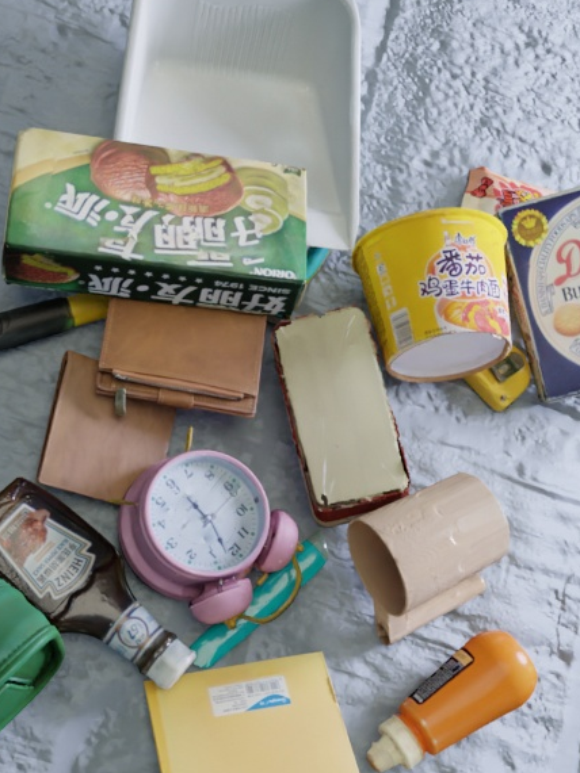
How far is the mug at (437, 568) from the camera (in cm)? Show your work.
Opposite edges: (364, 586), (505, 515)
Real size ~ 12.6 cm
Apparent size = sqrt((505 - 364)**2 + (586 - 515)**2) = 158 px
Focal length ~ 1240 px
Depth = focal length * real size / apparent size = 1240 * 12.6 / 158 = 98.9 cm
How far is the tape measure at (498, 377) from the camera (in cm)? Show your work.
Opposite edges: (473, 390), (527, 357)
Real size ~ 5.7 cm
Apparent size = sqrt((527 - 473)**2 + (390 - 357)**2) = 63 px
Depth = focal length * real size / apparent size = 1240 * 5.7 / 63 = 112.2 cm
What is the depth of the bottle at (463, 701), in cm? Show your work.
Opposite edges: (366, 754), (532, 660)
Real size ~ 15.0 cm
Apparent size = sqrt((532 - 366)**2 + (754 - 660)**2) = 191 px
Depth = focal length * real size / apparent size = 1240 * 15.0 / 191 = 97.4 cm
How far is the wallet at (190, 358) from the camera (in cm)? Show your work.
Opposite edges: (101, 346), (261, 367)
Real size ~ 13.1 cm
Apparent size = sqrt((261 - 101)**2 + (367 - 346)**2) = 161 px
Depth = focal length * real size / apparent size = 1240 * 13.1 / 161 = 100.9 cm
